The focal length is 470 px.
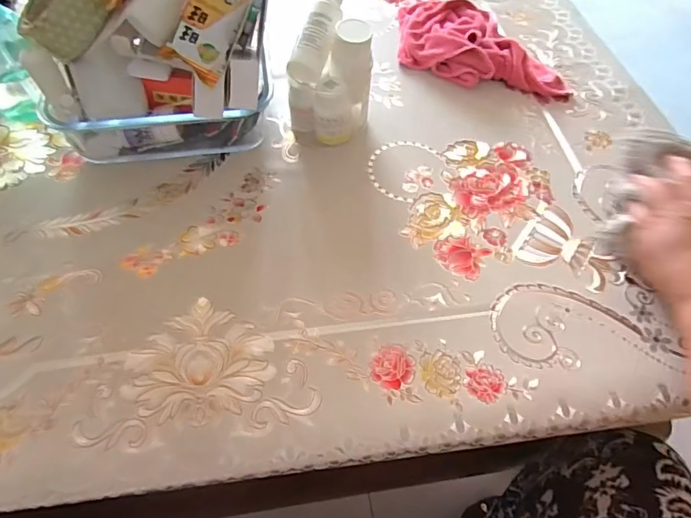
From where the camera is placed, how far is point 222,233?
0.438m

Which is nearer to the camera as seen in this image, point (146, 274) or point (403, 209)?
point (146, 274)

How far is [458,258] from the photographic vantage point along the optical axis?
43.5 centimetres

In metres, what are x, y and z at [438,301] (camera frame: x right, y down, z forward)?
(0.080, 0.037, 0.411)

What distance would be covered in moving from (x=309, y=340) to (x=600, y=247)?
0.287 meters

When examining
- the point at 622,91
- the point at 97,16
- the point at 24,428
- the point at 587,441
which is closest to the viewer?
the point at 24,428

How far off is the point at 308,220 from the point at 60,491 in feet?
0.927

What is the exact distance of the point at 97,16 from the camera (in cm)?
39.8

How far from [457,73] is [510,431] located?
0.404m

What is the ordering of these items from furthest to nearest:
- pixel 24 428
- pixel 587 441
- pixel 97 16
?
pixel 587 441, pixel 97 16, pixel 24 428

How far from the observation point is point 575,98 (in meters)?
0.562

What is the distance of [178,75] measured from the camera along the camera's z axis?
0.434 metres

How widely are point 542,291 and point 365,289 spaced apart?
15.7 centimetres

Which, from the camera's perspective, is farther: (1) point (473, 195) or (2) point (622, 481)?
(1) point (473, 195)

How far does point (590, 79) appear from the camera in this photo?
23.02 inches

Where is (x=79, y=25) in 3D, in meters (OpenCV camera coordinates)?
(-0.224, -0.197, 0.391)

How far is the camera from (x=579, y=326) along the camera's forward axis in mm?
402

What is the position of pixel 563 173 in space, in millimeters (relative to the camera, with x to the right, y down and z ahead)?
(230, -91, 498)

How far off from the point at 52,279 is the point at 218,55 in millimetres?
239

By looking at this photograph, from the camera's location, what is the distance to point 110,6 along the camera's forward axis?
38.5 cm

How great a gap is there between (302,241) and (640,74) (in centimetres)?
162.3

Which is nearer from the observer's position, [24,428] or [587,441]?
[24,428]

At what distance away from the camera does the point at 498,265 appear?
1.418 feet
